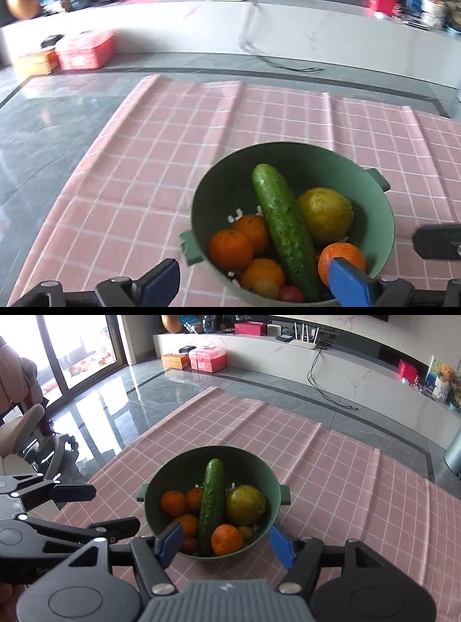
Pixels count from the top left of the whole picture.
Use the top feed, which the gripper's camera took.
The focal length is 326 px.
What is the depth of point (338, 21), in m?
1.480
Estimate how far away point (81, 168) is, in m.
0.445
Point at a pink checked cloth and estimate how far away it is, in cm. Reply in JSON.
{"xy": [148, 174], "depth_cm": 44.2}
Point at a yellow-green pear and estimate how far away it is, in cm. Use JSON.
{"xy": [324, 213], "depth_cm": 33.2}
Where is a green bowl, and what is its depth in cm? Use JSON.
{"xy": [381, 226], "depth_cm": 31.5}
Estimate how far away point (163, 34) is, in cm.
160.3
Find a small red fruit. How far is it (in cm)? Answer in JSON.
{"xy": [291, 294], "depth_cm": 29.2}
